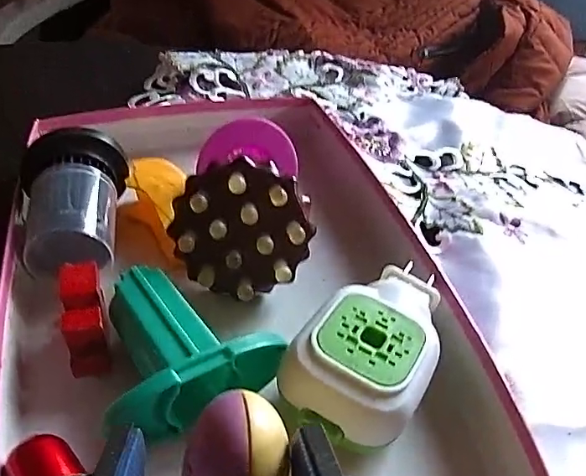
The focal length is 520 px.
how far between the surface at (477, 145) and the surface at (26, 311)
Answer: 36.4 cm
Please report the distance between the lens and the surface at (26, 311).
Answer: 21.2 cm
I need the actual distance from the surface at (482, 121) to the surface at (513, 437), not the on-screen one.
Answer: 34.7 cm
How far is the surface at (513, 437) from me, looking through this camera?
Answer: 17.8 cm
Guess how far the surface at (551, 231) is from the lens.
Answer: 34.1 cm
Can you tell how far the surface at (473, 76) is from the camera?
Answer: 68.7 cm
